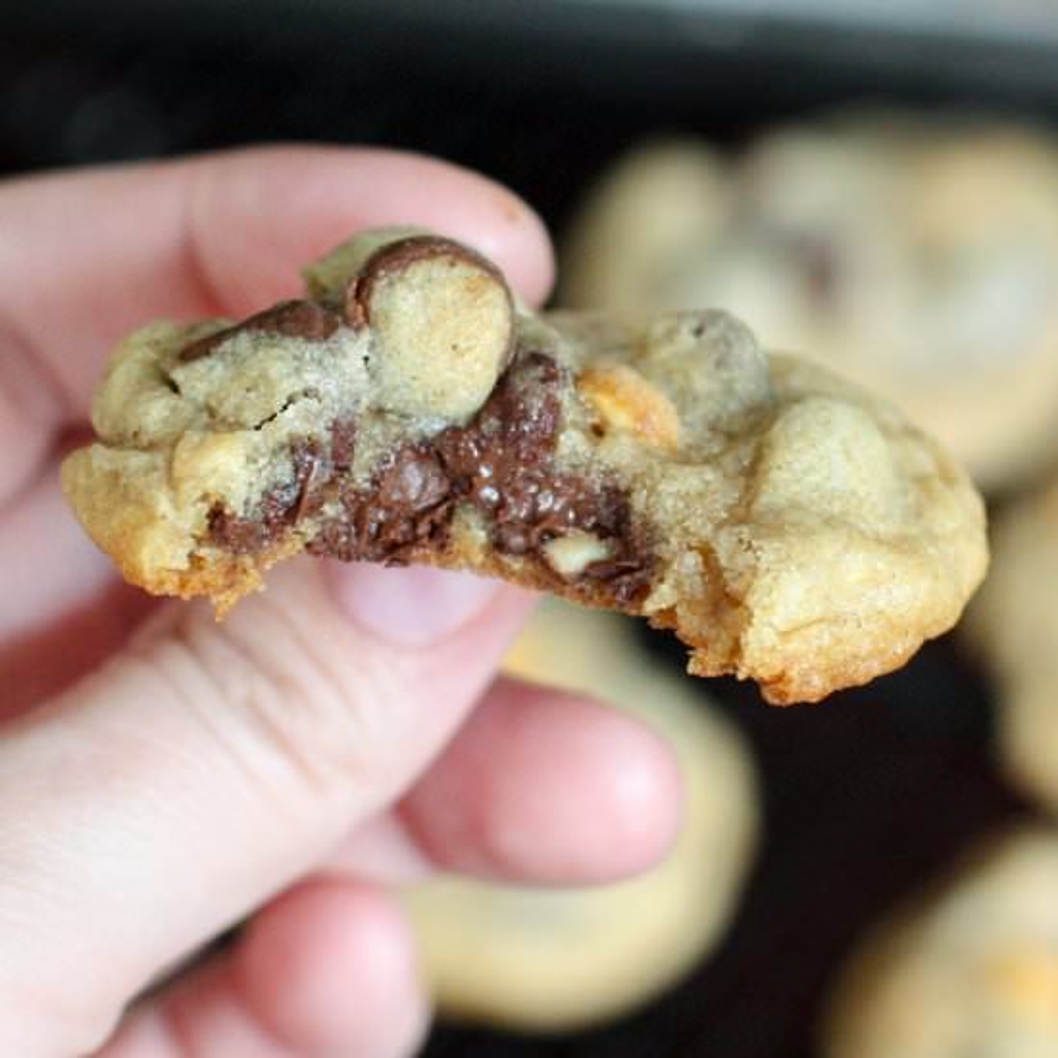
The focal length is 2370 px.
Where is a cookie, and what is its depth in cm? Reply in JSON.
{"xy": [533, 462], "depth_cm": 18.3}
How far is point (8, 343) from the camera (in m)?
0.24
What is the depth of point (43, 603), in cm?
24.2
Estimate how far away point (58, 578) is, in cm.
24.2
